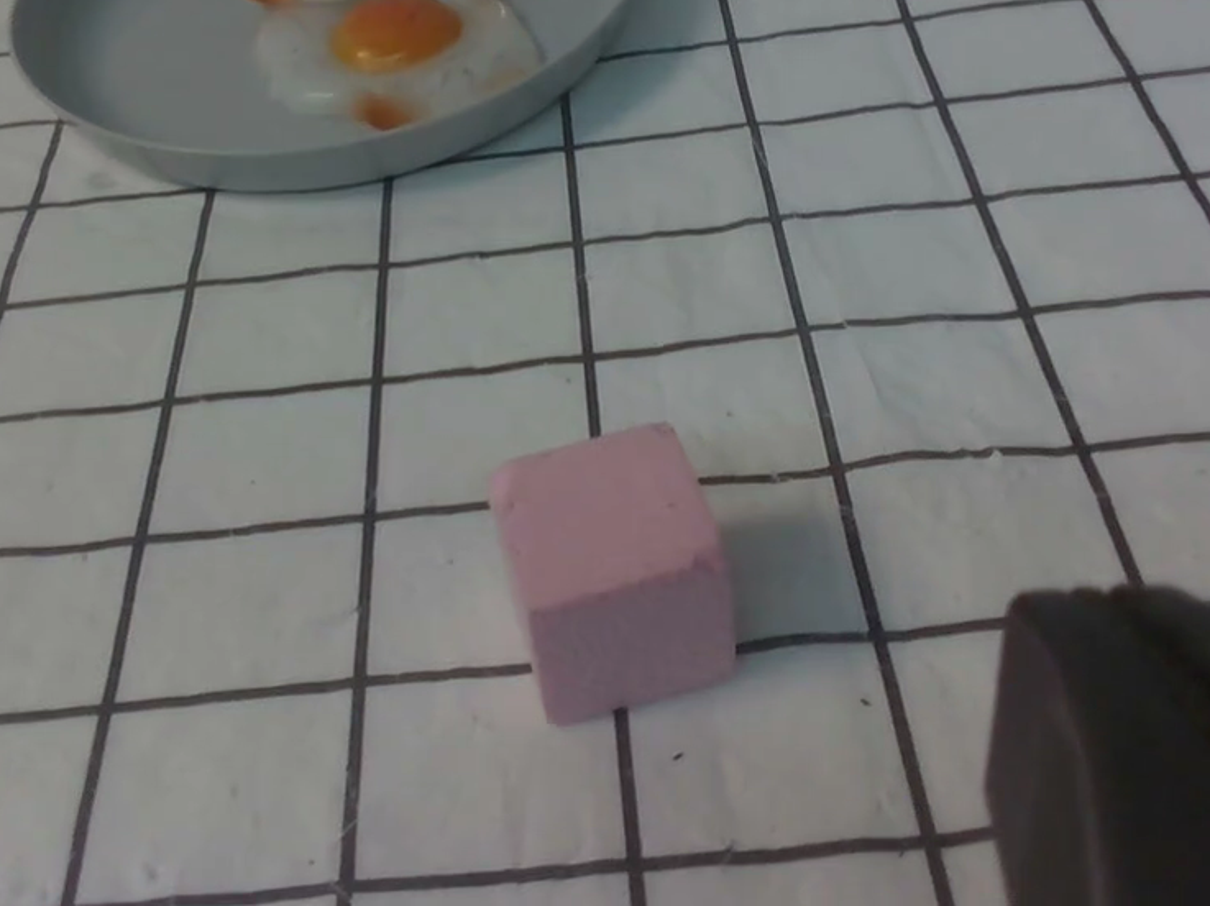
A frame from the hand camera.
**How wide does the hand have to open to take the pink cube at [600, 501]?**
0.035 meters

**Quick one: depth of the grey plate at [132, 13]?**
0.469 meters

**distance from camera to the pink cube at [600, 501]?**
0.255 meters

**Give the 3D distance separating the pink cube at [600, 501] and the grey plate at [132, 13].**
0.284 meters

